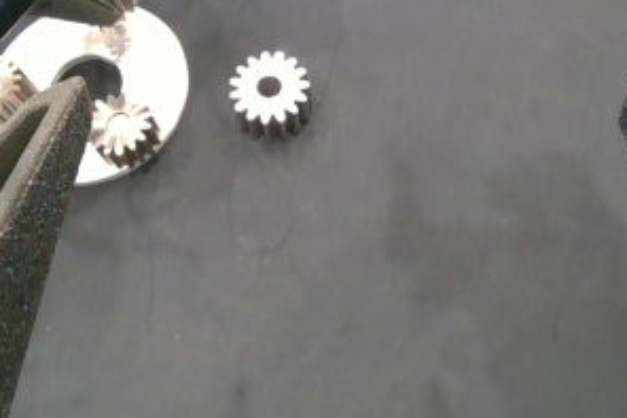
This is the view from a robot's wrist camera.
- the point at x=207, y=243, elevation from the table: 0.0 cm
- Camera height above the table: 41.2 cm
